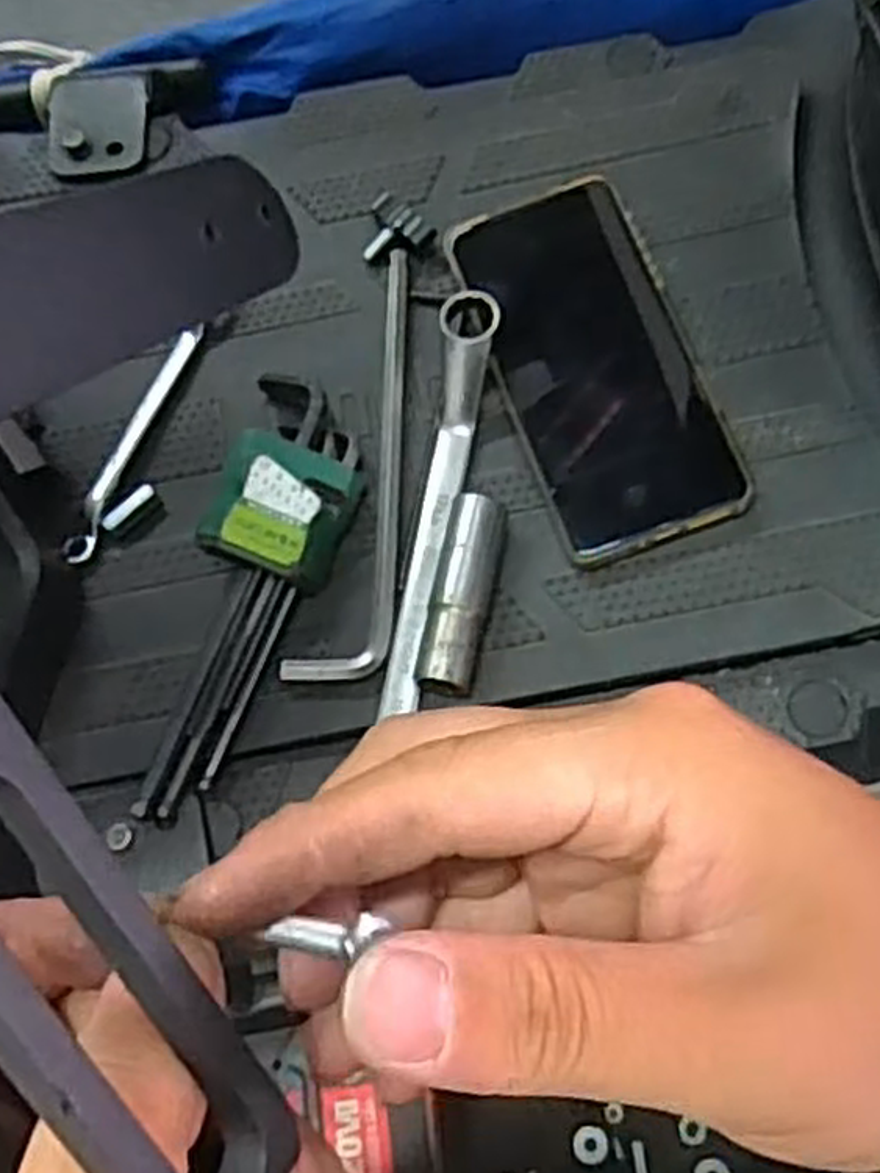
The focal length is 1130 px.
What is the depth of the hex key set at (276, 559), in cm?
45.2
